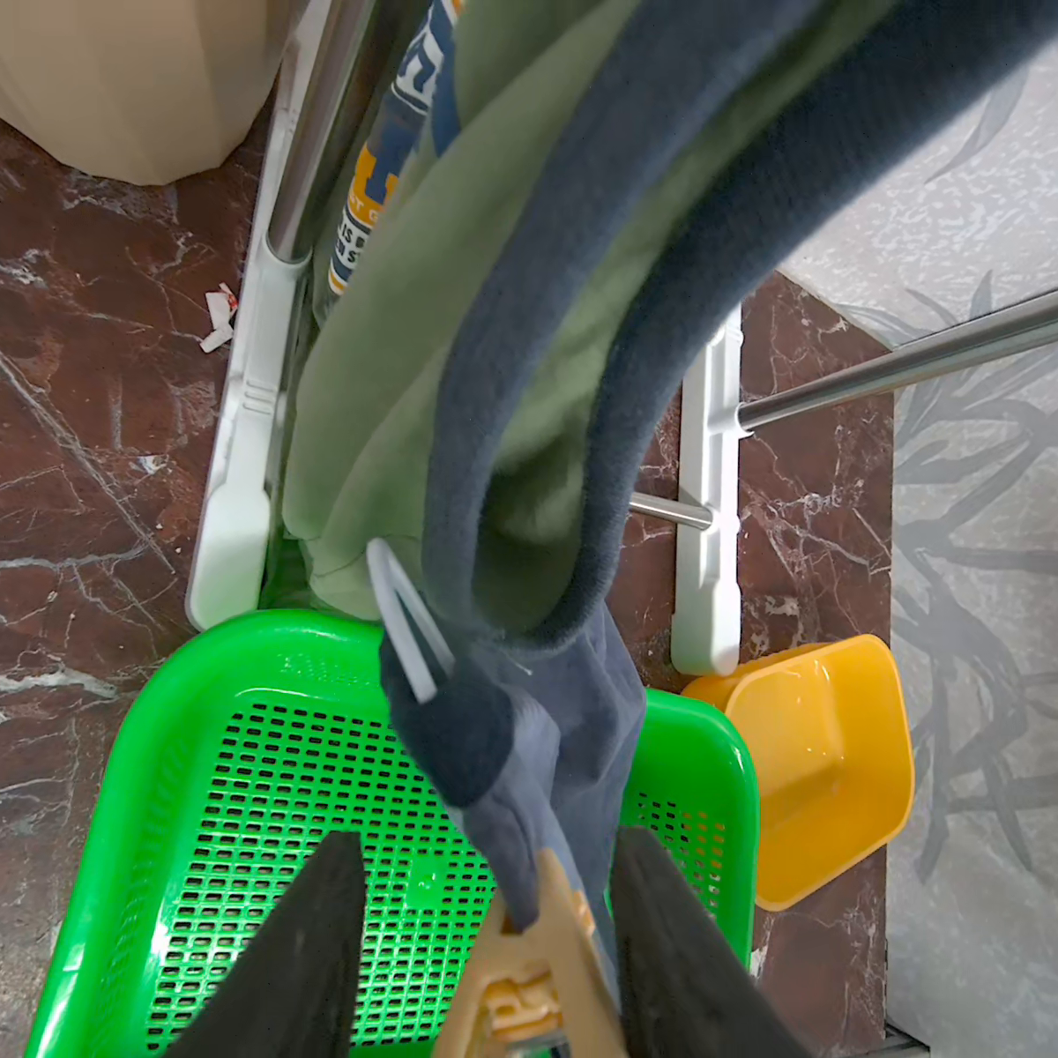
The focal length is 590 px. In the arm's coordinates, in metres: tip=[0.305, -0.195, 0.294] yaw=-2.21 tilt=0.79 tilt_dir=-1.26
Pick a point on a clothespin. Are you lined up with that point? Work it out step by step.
Clothespin: at (529, 971)
Where the gripper would land if lowered vertically: (487, 862)
Offset right in the picture ≈ 0.003 m
Offset up in the picture ≈ -0.013 m
Picture right, in the arm's axes = (cos(yaw), sin(yaw)) = (cos(-2.21), sin(-2.21)) = (-0.597, -0.803)
Picture up, in the arm's axes = (-sin(yaw), cos(yaw)) = (0.803, -0.597)
Move = offset right × picture right + offset up × picture up = 0.003 × (-0.597, -0.803) + (-0.013) × (0.803, -0.597) = (-0.012, 0.005) m
Target = tip + move = (0.305, -0.195) + (-0.012, 0.005) = (0.293, -0.190) m
Length of the move = √((-0.012)² + 0.005²) = 0.013 m
Lined up (within 0.02 m)? 0.013 < 0.02, so yes
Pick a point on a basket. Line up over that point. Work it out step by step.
Basket: at (139, 733)
Where the gripper would land if lowered vertically: (487, 862)
Offset right in the picture ≈ -0.047 m
Offset up in the picture ≈ -0.004 m
Picture right, in the arm's axes = (cos(yaw), sin(yaw)) = (cos(-2.21), sin(-2.21)) = (-0.597, -0.803)
Picture up, in the arm's axes = (-sin(yaw), cos(yaw)) = (0.803, -0.597)
Move = offset right × picture right + offset up × picture up = -0.047 × (-0.597, -0.803) + (-0.004) × (0.803, -0.597) = (0.025, 0.040) m
Target = tip + move = (0.305, -0.195) + (0.025, 0.040) = (0.330, -0.155) m
Length of the move = √(0.025² + 0.040²) = 0.047 m
Lined up before moving (within 0.02 m)? 0.047 ≥ 0.02, so no
